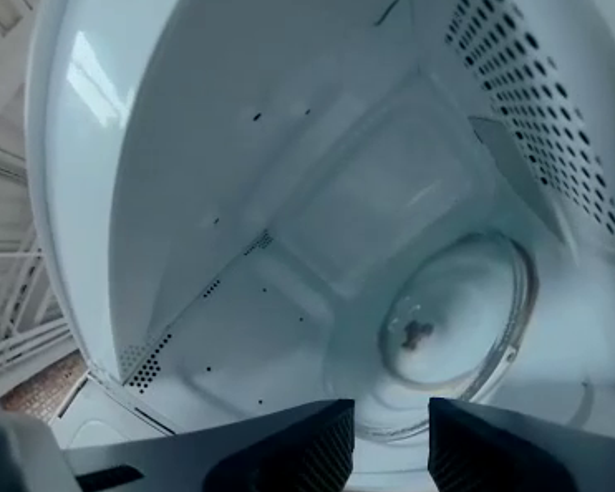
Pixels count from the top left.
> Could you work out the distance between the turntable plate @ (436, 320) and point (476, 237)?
Approximately 106 millimeters
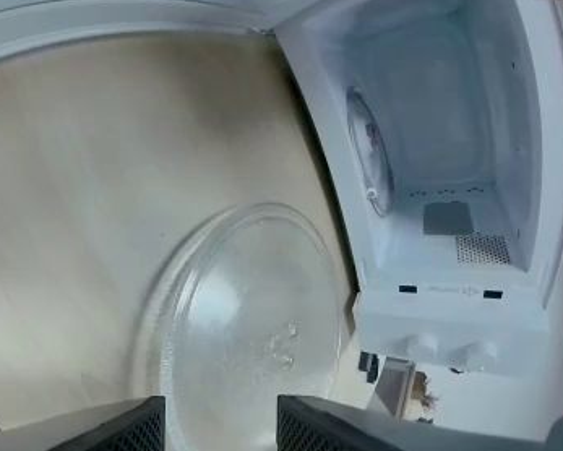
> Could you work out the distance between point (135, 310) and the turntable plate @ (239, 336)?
Approximately 88 millimeters
